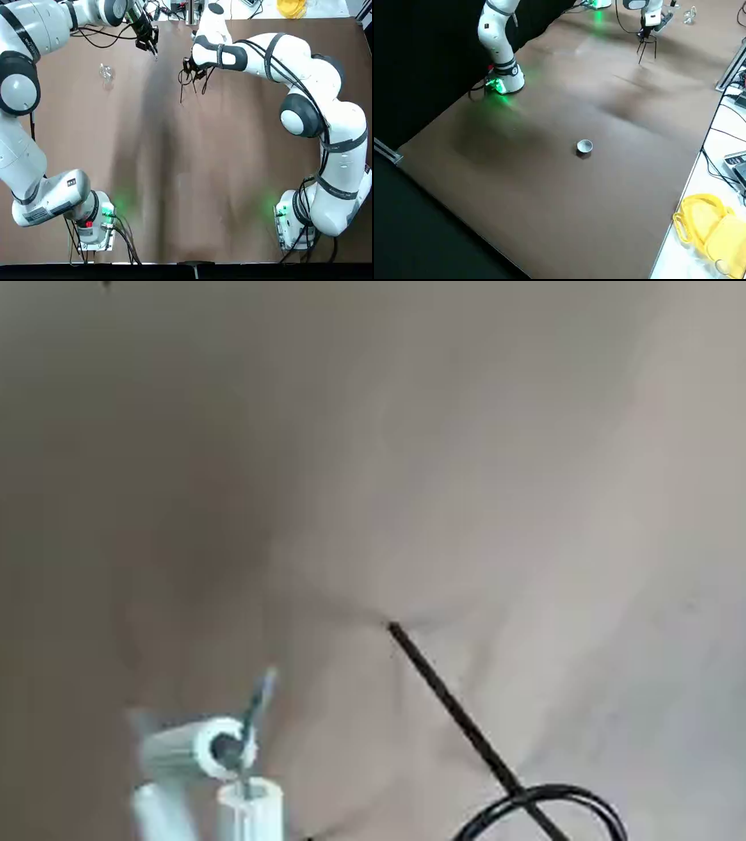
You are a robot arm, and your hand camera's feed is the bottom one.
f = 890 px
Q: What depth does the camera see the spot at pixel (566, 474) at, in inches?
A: 17.0in
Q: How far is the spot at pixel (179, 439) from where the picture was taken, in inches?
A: 14.3in
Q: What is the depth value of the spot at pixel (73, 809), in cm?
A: 37.9cm
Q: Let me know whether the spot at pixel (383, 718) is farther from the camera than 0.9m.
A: Nope
